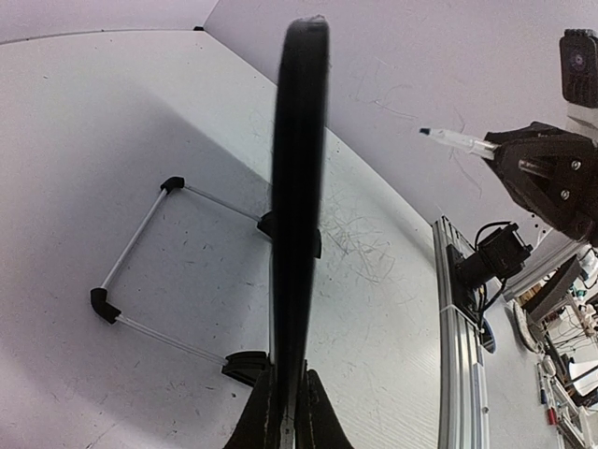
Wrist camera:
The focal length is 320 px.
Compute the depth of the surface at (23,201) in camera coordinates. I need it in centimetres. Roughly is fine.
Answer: 18 cm
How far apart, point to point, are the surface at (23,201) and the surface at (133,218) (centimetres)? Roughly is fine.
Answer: 9 cm
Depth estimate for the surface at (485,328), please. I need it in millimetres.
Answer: 481 mm
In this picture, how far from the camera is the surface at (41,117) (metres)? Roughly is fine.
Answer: 0.24 m
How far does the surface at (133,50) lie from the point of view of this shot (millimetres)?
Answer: 411 mm
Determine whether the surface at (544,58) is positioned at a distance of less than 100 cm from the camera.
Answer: yep
